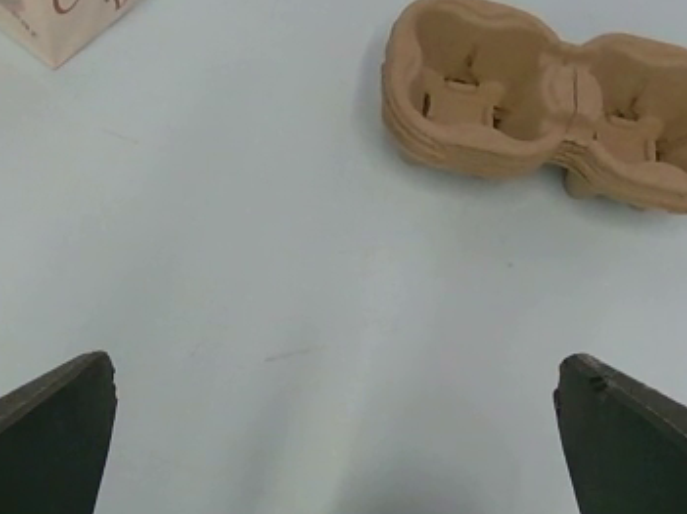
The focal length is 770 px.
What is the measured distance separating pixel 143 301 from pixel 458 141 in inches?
7.36

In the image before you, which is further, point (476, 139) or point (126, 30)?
point (126, 30)

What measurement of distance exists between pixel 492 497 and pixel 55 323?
243 mm

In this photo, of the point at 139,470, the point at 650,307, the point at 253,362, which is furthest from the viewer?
the point at 650,307

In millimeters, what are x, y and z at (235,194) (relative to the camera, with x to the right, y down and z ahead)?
(-61, -35, 438)

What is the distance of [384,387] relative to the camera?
16.10 inches

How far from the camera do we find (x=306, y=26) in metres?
0.498

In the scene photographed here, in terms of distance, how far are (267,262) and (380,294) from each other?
6.6 centimetres

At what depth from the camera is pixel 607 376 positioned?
12.7 cm

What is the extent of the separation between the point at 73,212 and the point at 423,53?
8.60 inches

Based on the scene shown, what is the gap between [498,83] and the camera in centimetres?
47.4

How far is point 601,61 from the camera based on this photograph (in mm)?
457

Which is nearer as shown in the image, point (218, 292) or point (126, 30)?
point (218, 292)

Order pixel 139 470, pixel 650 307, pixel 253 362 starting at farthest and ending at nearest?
pixel 650 307
pixel 253 362
pixel 139 470

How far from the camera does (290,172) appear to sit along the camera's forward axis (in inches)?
17.75

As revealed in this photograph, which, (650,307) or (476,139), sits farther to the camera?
(650,307)

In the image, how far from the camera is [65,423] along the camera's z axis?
4.82 inches

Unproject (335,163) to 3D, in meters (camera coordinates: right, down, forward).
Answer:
(-0.005, -0.056, 0.460)

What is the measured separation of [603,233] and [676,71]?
0.105 metres

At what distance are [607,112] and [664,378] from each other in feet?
0.548

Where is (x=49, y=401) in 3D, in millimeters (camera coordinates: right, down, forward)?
(-45, 22, 116)

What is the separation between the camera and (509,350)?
17.03 inches

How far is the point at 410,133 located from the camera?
41.6 centimetres
